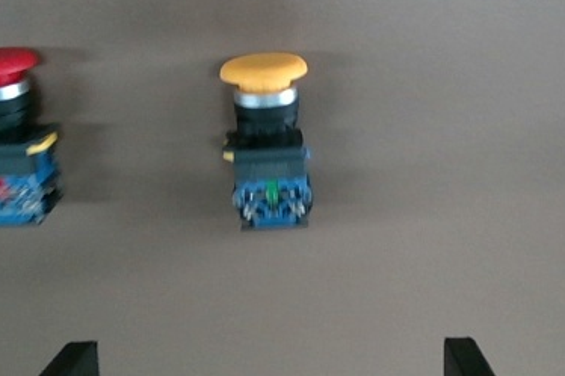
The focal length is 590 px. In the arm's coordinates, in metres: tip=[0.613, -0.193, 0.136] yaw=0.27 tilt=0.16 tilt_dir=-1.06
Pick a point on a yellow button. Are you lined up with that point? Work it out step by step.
Yellow button: at (271, 73)
Going straight down, the gripper lands at: (275, 198)
Offset right in the image ≈ 0.000 m
Offset up in the image ≈ 0.059 m
Image right, in the arm's axes = (cos(yaw), sin(yaw)) = (cos(0.27), sin(0.27)) = (0.964, 0.267)
Image up, in the arm's axes = (-sin(yaw), cos(yaw)) = (-0.267, 0.964)
Move = offset right × image right + offset up × image up = 0.000 × (0.964, 0.267) + 0.059 × (-0.267, 0.964) = (-0.016, 0.057) m
Goal = tip + move = (0.613, -0.193) + (-0.016, 0.057) = (0.597, -0.136) m
Distance to move = √((-0.016)² + 0.057²) = 0.059 m
Lined up (within 0.02 m)? 0.059 ≥ 0.02, so no
